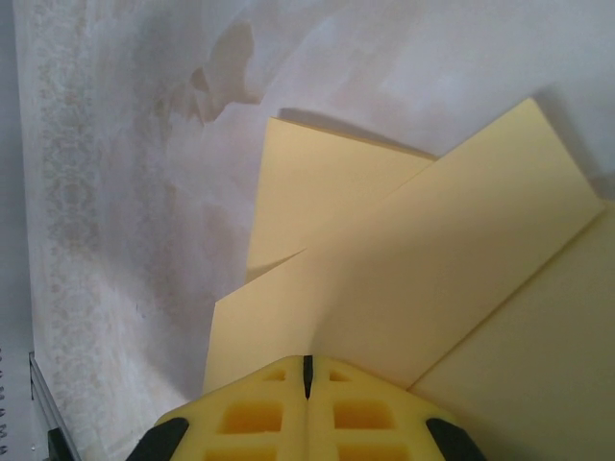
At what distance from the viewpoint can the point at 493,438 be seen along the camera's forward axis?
0.217 feet

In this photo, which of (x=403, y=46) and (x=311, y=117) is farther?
(x=311, y=117)

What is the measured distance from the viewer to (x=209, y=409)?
6.8 centimetres

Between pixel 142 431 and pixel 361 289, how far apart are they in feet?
0.615

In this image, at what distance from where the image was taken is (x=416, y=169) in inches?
2.88

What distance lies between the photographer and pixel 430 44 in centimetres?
7.0

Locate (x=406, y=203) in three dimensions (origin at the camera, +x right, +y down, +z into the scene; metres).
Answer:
(0.020, -0.006, 0.075)

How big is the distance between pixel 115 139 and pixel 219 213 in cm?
11.9

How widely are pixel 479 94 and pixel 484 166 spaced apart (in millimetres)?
13

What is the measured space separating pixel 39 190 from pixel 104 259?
0.819ft

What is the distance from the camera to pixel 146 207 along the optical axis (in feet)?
0.592

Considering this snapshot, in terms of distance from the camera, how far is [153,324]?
0.602 ft

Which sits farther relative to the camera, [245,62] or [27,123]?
[27,123]

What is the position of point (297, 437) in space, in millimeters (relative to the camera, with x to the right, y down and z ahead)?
(-2, 32, 60)

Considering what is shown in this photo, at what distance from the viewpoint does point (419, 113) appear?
7.3 cm

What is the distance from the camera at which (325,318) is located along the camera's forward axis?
0.093 metres

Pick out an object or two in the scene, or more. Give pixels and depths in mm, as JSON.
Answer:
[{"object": "paper", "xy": [432, 269], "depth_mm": 72}]

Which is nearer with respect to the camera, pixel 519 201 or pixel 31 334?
pixel 519 201
